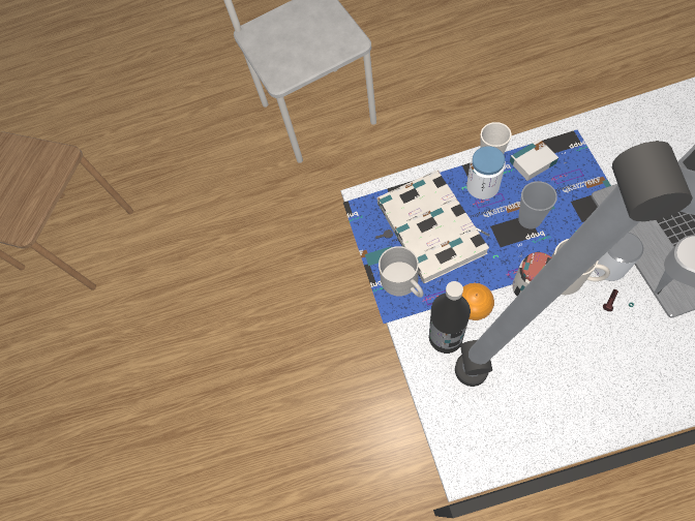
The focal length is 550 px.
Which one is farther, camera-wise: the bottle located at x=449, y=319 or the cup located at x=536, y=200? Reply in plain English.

The cup.

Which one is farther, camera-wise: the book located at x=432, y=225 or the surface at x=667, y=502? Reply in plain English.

The surface at x=667, y=502.

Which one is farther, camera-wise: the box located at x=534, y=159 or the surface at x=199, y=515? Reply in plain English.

The surface at x=199, y=515.

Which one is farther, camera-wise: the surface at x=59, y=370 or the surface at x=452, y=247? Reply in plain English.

The surface at x=59, y=370.

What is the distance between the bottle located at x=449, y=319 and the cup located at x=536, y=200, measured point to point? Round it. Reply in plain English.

Roughly 0.4 m in a straight line.

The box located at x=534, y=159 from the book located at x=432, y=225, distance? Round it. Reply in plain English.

That's roughly 0.3 m.

